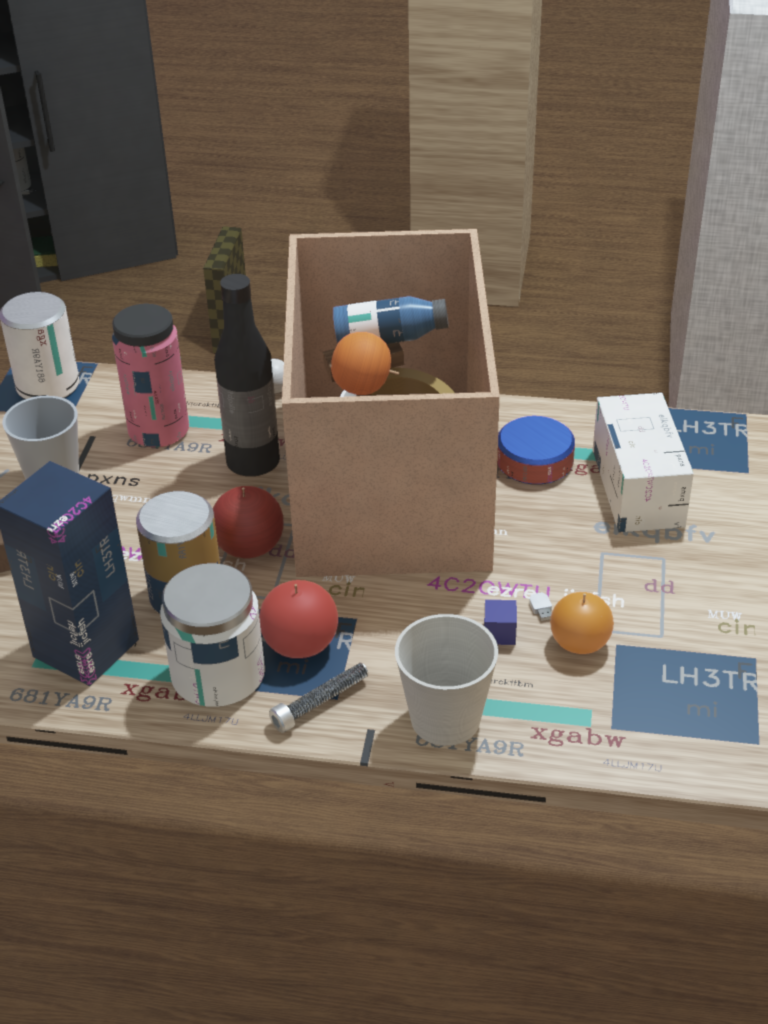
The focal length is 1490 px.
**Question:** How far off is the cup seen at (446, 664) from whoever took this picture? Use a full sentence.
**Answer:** The distance between the lens and the cup seen at (446, 664) is 1.37 m.

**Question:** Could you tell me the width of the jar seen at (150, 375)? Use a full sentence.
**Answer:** The true width of the jar seen at (150, 375) is 0.07 m.

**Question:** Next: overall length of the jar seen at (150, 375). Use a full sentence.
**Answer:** Based on the photo, the length of the jar seen at (150, 375) is estimated at 0.16 m.

